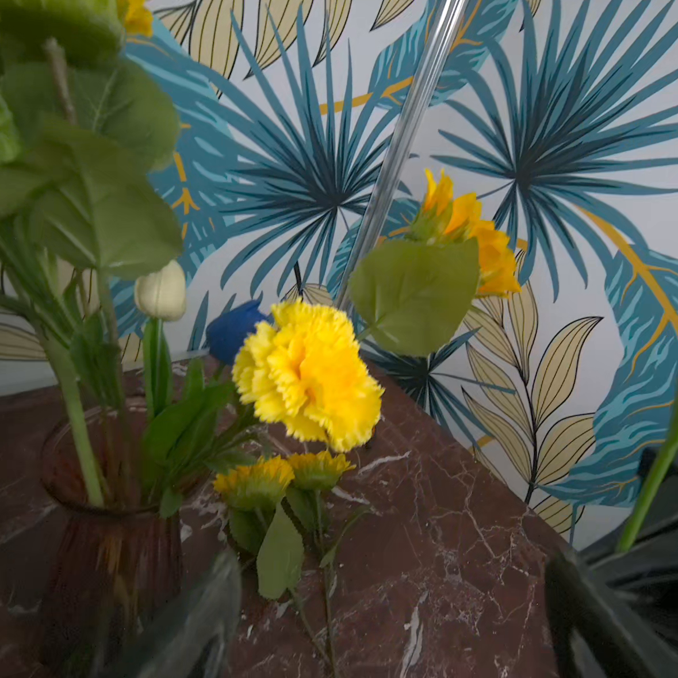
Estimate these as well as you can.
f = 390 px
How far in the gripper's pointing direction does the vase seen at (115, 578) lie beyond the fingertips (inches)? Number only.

4

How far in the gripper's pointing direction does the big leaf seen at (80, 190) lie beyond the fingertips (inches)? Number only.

5

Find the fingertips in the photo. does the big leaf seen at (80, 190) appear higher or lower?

Higher

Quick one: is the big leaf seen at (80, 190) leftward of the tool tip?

Yep

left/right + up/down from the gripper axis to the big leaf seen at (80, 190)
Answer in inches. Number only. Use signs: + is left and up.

(5, 3)

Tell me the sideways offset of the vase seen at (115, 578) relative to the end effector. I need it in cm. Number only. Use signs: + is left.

20

